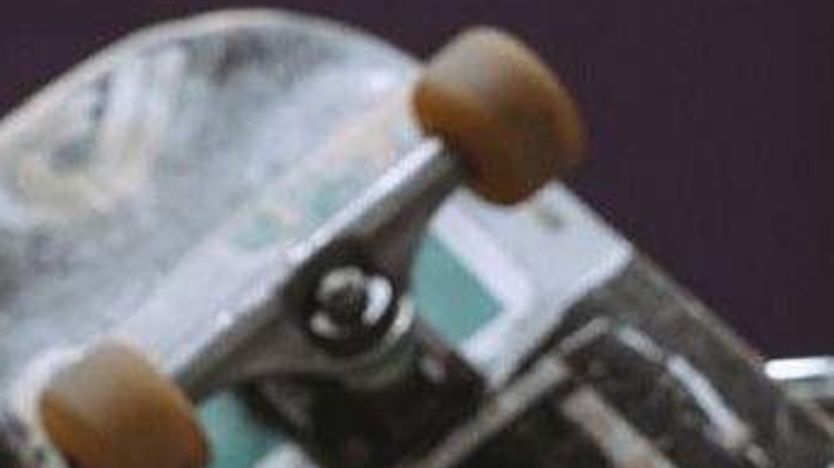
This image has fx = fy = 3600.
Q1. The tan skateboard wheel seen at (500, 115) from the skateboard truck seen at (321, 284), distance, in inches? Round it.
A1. 3

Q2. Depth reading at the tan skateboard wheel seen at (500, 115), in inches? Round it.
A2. 43

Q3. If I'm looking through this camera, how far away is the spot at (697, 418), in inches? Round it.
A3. 44

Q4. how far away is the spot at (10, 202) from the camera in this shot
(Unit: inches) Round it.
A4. 46

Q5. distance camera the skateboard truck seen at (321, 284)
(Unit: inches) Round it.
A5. 44

